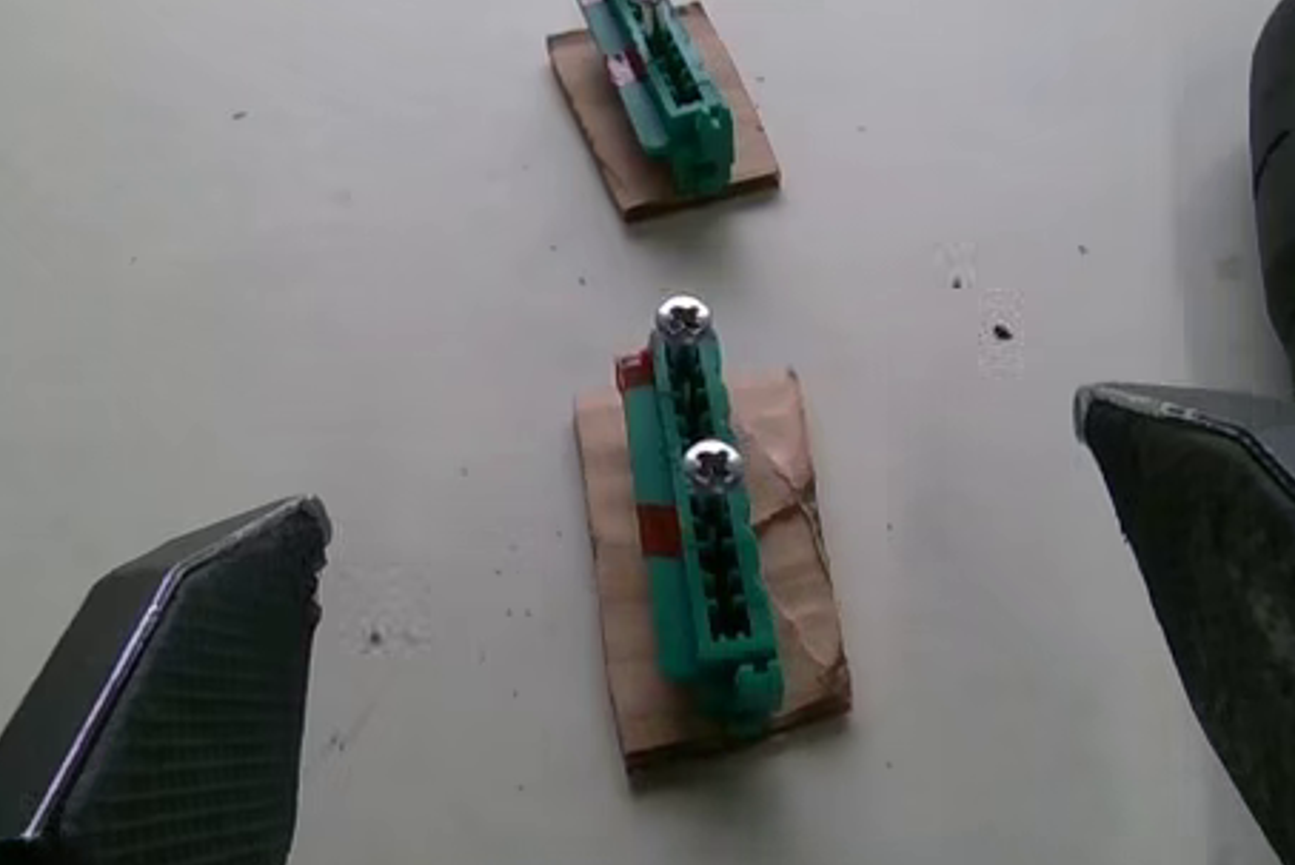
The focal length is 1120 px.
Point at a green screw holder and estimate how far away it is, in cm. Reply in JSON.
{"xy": [711, 612], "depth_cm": 12.1}
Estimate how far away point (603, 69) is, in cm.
18.1
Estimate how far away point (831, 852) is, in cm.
11.5
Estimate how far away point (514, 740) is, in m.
0.12
